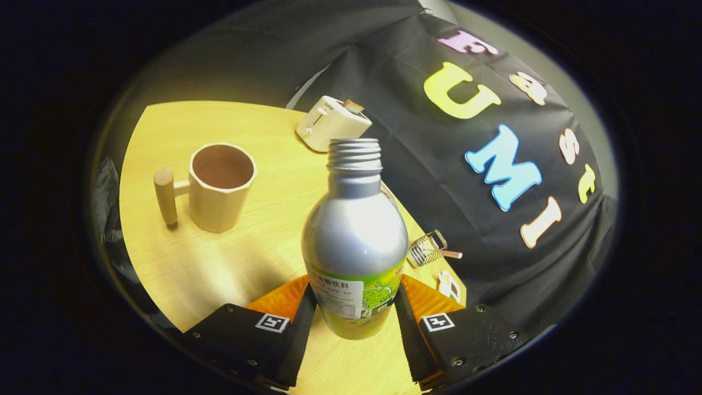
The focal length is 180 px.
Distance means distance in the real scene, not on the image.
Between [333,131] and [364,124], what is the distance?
0.128 meters

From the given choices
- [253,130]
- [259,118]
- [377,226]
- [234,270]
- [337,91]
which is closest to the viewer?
[377,226]

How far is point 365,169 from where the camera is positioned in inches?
3.23

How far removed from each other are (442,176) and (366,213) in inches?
28.42

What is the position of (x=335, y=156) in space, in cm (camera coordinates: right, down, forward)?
(-0.9, -2.6, 8.3)

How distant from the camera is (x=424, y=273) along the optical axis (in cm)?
45.3

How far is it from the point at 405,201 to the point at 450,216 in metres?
0.223

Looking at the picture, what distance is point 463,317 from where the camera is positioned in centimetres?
6.2

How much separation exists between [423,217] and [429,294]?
71.9 cm

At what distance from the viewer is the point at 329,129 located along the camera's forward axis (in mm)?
473

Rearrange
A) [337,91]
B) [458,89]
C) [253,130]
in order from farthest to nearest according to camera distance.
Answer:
1. [337,91]
2. [458,89]
3. [253,130]

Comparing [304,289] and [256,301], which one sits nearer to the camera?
[256,301]

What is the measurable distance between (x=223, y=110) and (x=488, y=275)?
134.9 cm

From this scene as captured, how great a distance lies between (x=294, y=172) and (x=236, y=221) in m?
0.222

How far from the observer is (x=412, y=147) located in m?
0.725

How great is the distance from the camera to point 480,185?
61.8 centimetres

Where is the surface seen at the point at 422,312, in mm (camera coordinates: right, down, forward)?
(39, 72, 82)

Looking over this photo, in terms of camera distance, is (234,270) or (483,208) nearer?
(234,270)

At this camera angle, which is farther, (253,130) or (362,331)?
(253,130)

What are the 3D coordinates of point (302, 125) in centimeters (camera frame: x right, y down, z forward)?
(-16.5, -28.4, 49.4)

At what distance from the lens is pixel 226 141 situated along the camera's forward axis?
314 mm

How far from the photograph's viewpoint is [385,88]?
2.301 feet

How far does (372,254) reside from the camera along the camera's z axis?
0.266 ft
